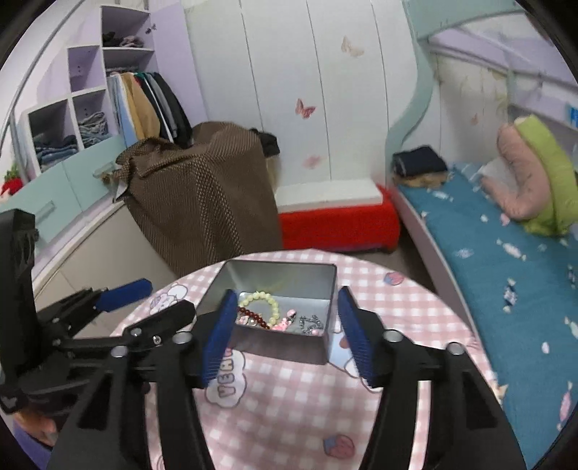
is the camera less than 400 millimetres away from pixel <238, 159>
Answer:
No.
Which is closer to the camera if you compare pixel <244, 373> and pixel <362, 203>?
Answer:
Pixel <244, 373>.
Can you measure pixel <244, 373> to pixel <119, 349>, in mm?
Answer:
Approx. 196 millimetres.
which of pixel <119, 349> and pixel <436, 285> does the camera see from farther away
Answer:
Pixel <436, 285>.
Depth to pixel <449, 153>, please. (in mm)
Answer:
Approx. 1179 millimetres.
